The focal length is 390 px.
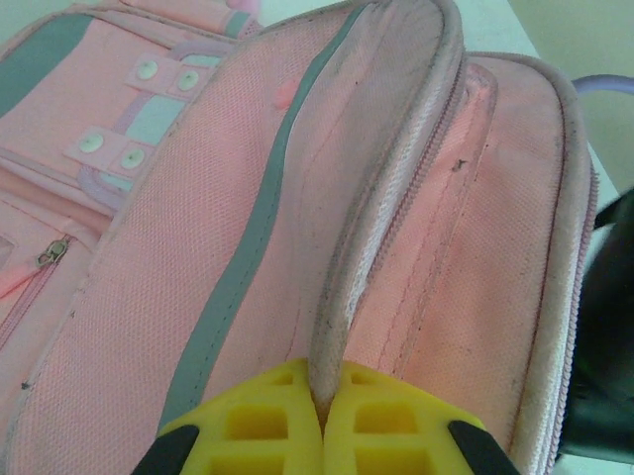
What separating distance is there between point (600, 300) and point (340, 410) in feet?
0.276

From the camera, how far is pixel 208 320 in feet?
0.455

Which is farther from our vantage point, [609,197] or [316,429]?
[609,197]

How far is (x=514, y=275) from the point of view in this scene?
101 mm

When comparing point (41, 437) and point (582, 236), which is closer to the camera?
point (582, 236)

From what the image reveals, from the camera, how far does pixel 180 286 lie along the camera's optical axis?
5.80 inches

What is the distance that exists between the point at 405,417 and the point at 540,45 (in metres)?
0.673

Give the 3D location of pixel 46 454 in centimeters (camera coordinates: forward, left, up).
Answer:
(12.3, 8.7, -7.0)

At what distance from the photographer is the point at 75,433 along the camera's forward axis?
12.5cm

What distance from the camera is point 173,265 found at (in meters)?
0.151

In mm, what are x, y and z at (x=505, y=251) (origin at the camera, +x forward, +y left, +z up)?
(105, -51, -5)

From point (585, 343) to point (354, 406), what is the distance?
0.088 metres

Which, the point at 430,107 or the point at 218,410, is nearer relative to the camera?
the point at 218,410

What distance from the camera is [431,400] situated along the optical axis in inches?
2.75

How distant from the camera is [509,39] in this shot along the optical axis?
0.516 meters

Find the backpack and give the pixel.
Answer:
[396, 198]

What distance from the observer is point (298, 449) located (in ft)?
0.187

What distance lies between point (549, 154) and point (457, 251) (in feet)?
0.129
